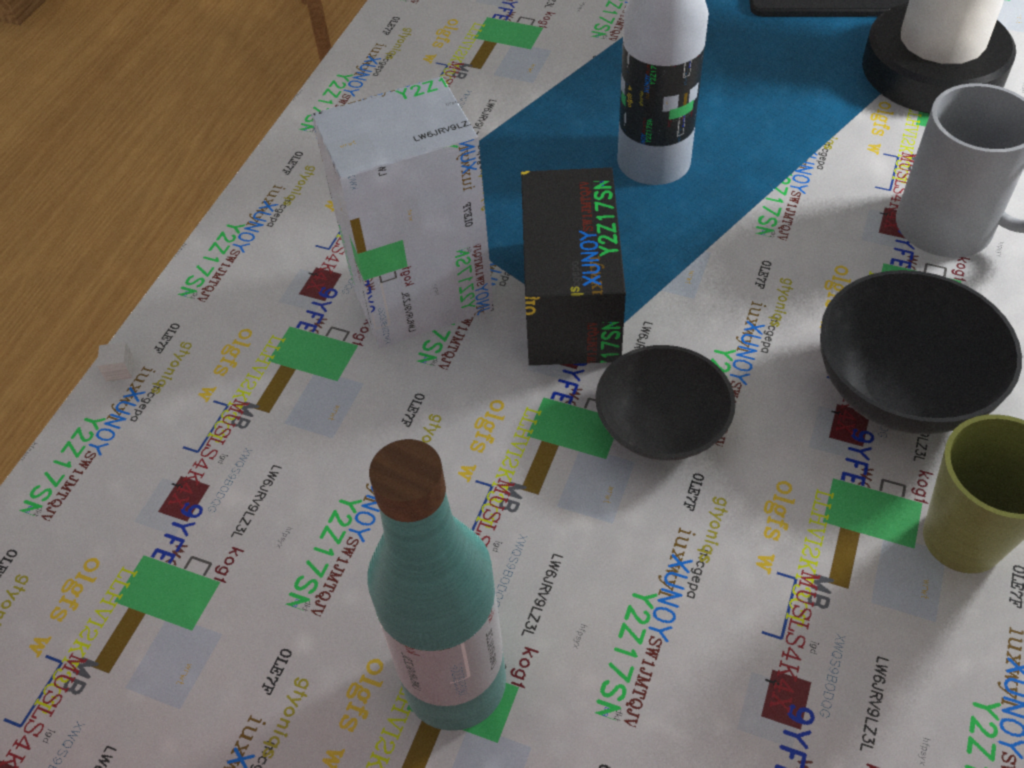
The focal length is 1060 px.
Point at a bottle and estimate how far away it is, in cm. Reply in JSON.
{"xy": [434, 592], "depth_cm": 47.9}
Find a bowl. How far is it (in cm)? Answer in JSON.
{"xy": [665, 402], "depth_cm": 72.6}
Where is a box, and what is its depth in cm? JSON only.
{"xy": [572, 267], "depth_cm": 70.7}
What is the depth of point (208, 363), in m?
0.769
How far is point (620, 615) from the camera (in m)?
0.639
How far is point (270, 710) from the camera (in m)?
0.614
